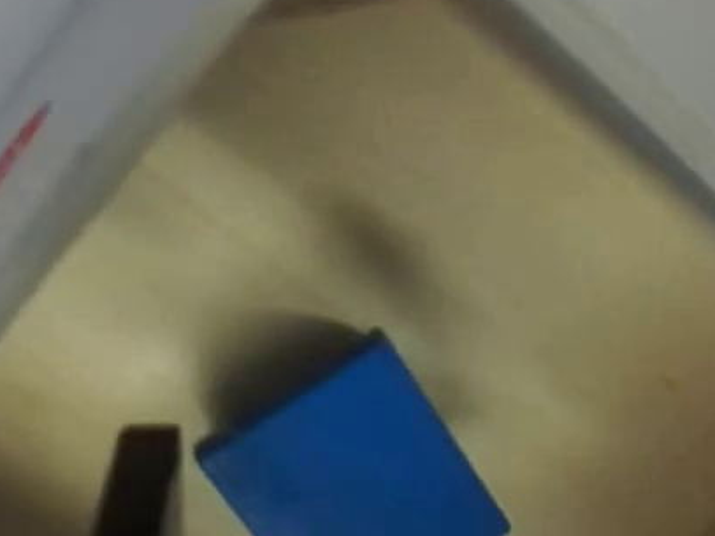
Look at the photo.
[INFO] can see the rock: no
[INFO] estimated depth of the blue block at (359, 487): 7.0 in
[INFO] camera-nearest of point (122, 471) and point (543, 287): point (122, 471)
